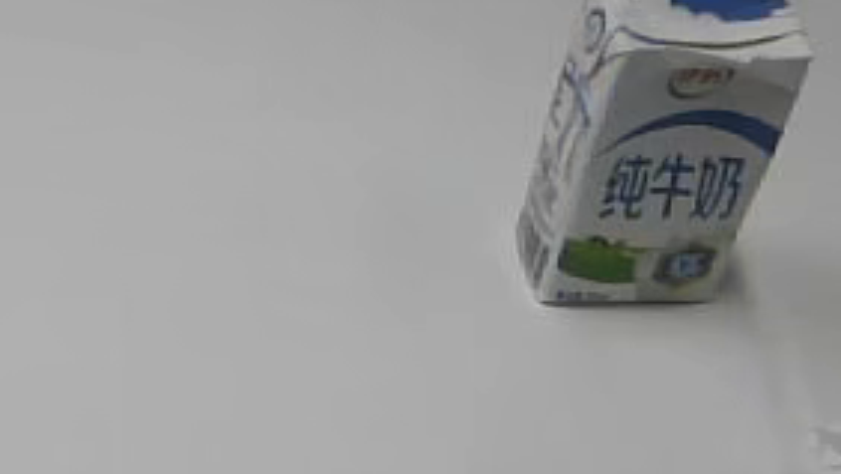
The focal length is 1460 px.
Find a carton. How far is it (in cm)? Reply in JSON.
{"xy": [684, 76], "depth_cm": 45.4}
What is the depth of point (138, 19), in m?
0.626
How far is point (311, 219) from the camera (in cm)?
54.4
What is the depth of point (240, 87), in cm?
59.8
